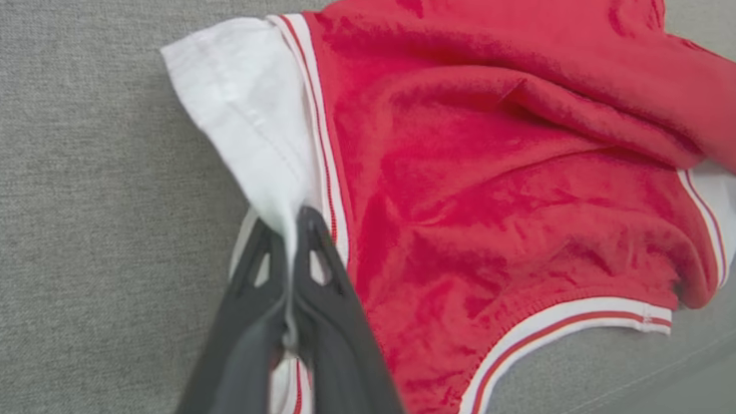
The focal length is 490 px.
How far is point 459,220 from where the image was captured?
0.220 meters

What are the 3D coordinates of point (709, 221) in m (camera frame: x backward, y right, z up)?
(-0.320, 0.196, -0.008)

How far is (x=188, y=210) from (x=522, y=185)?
161 mm

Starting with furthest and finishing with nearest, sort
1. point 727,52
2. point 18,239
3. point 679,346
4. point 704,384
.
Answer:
1. point 704,384
2. point 727,52
3. point 679,346
4. point 18,239

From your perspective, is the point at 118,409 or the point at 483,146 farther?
the point at 483,146

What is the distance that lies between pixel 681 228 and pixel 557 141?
0.315 feet

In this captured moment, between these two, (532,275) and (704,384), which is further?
(704,384)

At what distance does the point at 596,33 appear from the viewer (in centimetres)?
33.1

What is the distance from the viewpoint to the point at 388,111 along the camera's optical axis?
0.215 meters

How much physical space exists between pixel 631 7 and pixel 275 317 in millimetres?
376

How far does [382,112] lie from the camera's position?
21.1 cm

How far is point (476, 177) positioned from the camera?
23.2cm

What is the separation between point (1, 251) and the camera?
0.139 m

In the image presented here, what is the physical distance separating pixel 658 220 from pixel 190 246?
24.6 centimetres

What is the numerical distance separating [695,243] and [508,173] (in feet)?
0.437

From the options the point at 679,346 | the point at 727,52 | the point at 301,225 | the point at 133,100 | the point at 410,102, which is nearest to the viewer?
the point at 301,225

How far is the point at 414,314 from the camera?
208 mm

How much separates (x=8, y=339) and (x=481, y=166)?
201 mm

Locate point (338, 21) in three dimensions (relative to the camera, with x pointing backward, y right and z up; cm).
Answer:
(-21.2, -1.3, 8.1)

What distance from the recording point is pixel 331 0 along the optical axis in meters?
0.235

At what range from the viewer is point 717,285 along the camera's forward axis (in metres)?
0.318

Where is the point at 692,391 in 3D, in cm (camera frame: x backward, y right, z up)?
(-78.0, 45.4, -26.1)

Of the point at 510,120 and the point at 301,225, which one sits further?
the point at 510,120
